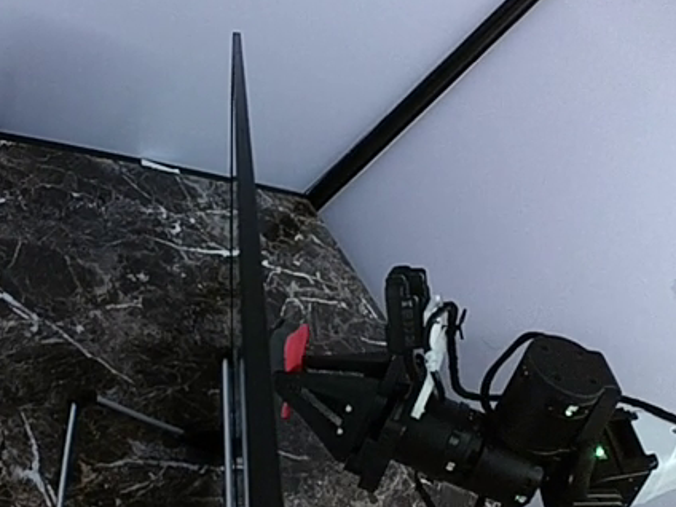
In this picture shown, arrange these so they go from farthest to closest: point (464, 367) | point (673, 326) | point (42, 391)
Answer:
1. point (464, 367)
2. point (673, 326)
3. point (42, 391)

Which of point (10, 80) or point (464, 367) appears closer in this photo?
point (10, 80)

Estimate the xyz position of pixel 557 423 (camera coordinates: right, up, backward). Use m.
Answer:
(0.137, -0.103, -0.310)

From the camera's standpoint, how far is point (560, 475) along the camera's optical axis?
1.109ft

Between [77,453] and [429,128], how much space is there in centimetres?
77.4

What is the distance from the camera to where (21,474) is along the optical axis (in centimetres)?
28.7

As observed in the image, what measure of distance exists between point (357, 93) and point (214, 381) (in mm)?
530

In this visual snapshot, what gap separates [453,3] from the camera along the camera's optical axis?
77.0 cm

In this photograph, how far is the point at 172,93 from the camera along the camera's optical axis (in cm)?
61.2

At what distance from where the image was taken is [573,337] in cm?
79.3

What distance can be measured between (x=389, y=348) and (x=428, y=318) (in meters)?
0.033

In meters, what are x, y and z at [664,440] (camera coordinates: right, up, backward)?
(0.261, -0.143, -0.364)

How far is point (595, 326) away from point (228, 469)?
607mm

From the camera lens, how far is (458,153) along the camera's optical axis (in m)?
0.902

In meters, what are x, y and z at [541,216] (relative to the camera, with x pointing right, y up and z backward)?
(0.323, 0.058, -0.828)

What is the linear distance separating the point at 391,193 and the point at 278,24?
0.415 metres

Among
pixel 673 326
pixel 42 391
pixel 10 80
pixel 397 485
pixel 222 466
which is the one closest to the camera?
pixel 42 391

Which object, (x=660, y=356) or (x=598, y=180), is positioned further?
(x=598, y=180)

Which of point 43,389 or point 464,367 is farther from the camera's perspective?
point 464,367

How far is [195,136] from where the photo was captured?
2.303 feet

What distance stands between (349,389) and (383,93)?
2.054 feet

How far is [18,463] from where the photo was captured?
0.953ft

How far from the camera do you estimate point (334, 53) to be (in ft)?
2.373
